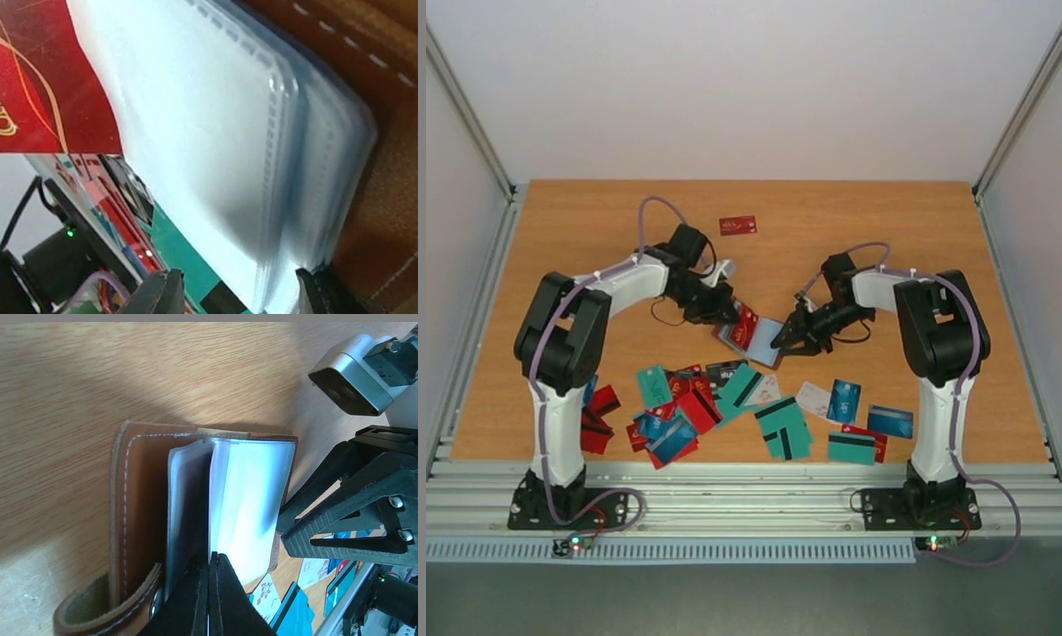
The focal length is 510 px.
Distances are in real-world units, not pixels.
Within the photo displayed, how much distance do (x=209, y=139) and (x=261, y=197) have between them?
0.01 meters

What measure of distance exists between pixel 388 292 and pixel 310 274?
15 millimetres

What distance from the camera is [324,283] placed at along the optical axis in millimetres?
84

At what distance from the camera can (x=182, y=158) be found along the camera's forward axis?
0.316 feet

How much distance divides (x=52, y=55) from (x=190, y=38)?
57 millimetres

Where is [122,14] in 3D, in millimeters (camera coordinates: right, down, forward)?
(-13, -21, 75)

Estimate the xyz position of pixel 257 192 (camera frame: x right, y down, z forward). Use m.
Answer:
(0.007, 0.005, 0.075)

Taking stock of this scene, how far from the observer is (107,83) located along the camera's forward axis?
0.360 ft

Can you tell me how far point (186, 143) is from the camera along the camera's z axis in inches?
3.48

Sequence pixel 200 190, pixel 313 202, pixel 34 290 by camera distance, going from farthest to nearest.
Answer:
1. pixel 34 290
2. pixel 200 190
3. pixel 313 202

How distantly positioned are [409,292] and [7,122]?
10.2 cm

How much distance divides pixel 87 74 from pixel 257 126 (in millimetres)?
61

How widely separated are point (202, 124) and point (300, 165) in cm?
1.9

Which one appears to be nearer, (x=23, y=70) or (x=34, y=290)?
(x=23, y=70)

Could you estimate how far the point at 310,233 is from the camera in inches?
2.95

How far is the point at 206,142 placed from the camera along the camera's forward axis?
79mm

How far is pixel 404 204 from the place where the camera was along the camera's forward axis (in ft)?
0.19

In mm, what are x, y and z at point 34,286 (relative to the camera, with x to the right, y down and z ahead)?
(-165, 121, 504)

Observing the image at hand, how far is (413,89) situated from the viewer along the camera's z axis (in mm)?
46

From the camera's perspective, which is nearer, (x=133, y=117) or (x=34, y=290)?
(x=133, y=117)

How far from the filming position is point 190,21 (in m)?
0.06

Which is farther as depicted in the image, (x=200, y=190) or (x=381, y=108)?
(x=200, y=190)

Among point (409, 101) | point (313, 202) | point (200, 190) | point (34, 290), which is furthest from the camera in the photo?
point (34, 290)
